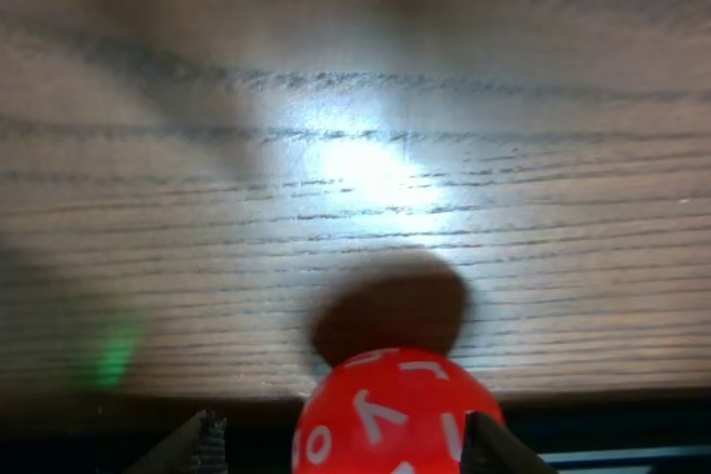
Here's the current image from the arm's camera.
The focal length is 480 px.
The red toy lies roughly one inch from the fingertips.
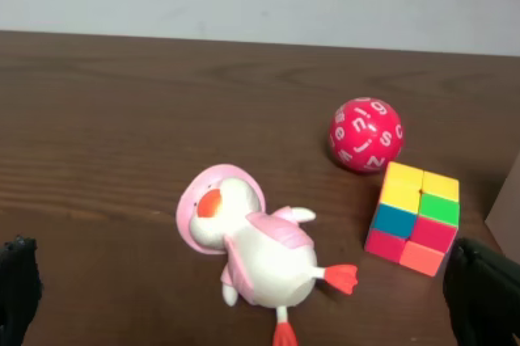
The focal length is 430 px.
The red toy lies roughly eleven inches from the fingertips.
